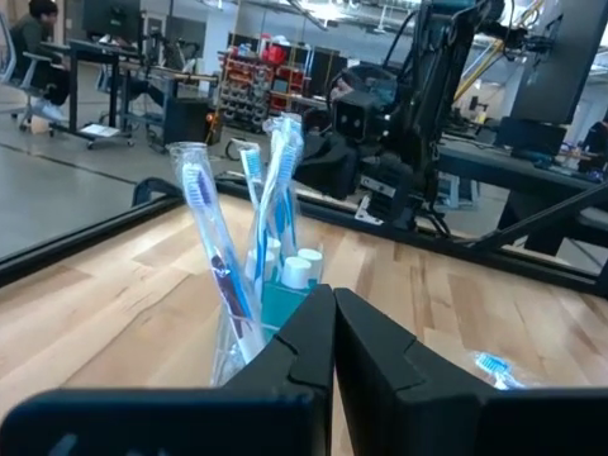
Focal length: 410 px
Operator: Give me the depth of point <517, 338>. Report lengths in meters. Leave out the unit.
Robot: 0.519
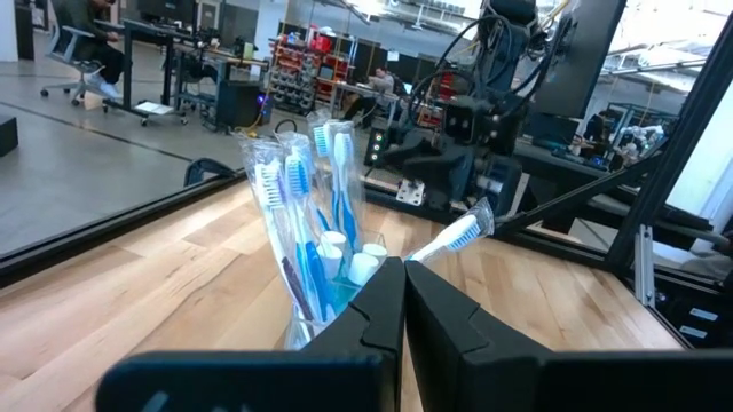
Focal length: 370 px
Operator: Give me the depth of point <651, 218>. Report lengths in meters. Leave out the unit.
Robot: 0.666
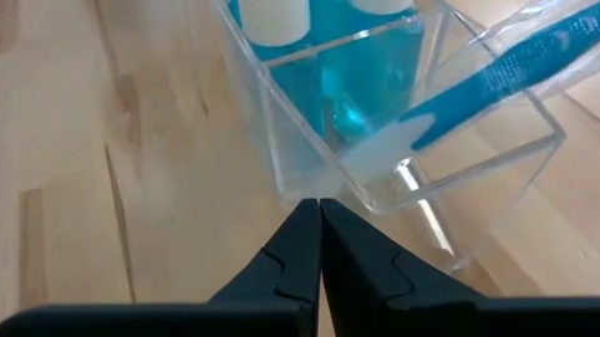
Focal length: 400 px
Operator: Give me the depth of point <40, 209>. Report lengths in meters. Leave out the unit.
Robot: 0.195
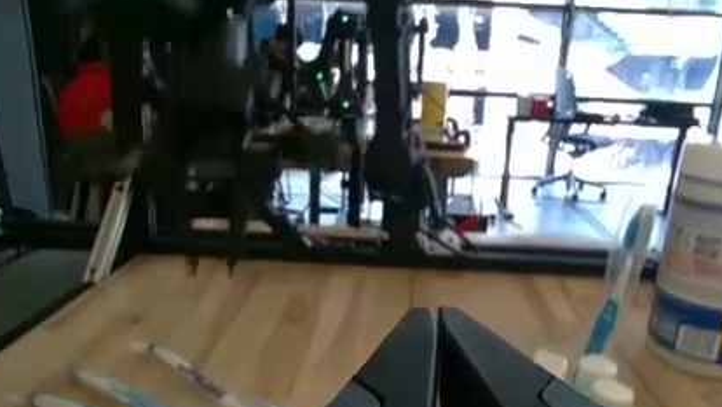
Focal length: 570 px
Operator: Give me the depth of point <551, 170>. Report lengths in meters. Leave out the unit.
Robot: 4.561
